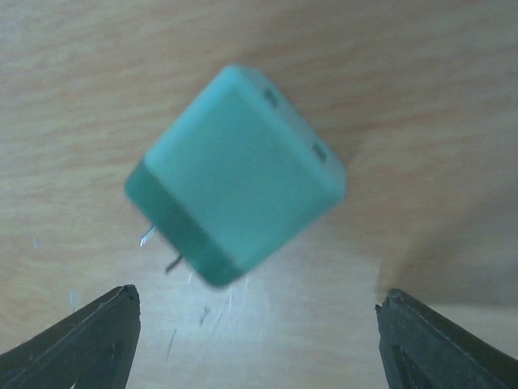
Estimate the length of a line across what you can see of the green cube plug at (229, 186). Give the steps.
Actual size ≈ 3.9 cm
Edge pixels: (174, 123), (281, 246)
Size in the image = √((281 - 174)² + (246 - 123)²) = 163 px
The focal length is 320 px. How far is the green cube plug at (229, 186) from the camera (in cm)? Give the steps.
Depth = focal length · actual size / size in the image = 320 · 3.9 / 163 = 7.7 cm
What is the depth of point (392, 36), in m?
0.079
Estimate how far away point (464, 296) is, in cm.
9.3
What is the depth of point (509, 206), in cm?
8.2
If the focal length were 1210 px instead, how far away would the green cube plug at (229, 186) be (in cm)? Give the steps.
Depth = focal length · actual size / size in the image = 1210 · 3.9 / 163 = 29.0 cm
